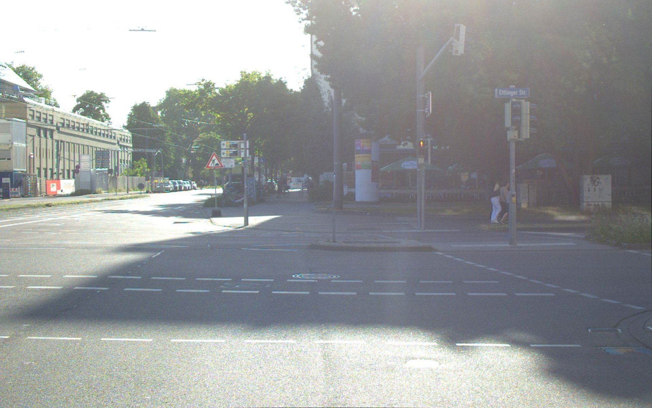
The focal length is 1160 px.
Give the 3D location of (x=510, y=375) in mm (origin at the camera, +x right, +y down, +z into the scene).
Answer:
(1588, 1478, 9898)

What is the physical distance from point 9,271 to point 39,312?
579cm

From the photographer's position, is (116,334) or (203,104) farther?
(203,104)

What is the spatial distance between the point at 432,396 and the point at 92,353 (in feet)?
11.2

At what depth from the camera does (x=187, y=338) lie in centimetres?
1171

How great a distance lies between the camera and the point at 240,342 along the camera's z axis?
11430mm

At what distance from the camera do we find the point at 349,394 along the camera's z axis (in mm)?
8832

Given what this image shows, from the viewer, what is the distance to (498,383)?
30.4 ft

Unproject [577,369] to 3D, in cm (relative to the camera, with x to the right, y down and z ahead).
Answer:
(224, 148, 1027)

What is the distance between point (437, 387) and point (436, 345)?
2.42m

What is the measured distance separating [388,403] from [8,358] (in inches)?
144

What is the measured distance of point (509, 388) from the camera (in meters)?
9.17

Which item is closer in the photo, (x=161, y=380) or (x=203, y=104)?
(x=161, y=380)

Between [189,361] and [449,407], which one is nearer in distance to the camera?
[449,407]

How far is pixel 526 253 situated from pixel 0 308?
12.4 meters

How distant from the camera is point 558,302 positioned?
1565 cm

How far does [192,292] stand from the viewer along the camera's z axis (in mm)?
16216

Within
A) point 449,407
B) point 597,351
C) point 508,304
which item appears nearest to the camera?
point 449,407

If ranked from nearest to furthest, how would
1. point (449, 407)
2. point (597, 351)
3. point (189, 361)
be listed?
1. point (449, 407)
2. point (189, 361)
3. point (597, 351)

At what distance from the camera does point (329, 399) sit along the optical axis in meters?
8.52

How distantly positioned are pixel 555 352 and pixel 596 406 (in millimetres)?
2797

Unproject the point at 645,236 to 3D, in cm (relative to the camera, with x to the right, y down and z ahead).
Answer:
(680, 77, 2461)

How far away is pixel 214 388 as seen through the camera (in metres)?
8.94
